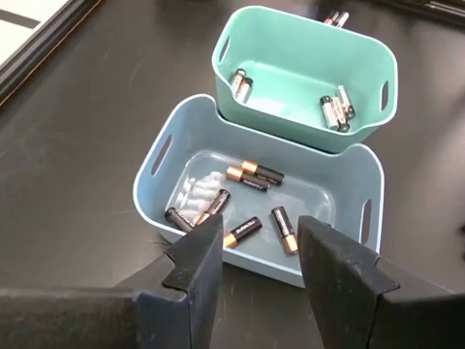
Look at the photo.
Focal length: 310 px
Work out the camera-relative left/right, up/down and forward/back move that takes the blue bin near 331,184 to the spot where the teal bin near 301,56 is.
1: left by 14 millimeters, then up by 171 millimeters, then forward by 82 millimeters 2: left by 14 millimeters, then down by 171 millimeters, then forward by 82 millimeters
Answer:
1
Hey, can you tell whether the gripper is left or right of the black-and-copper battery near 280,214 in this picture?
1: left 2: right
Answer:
1
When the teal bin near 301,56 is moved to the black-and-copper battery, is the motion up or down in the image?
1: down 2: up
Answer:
1
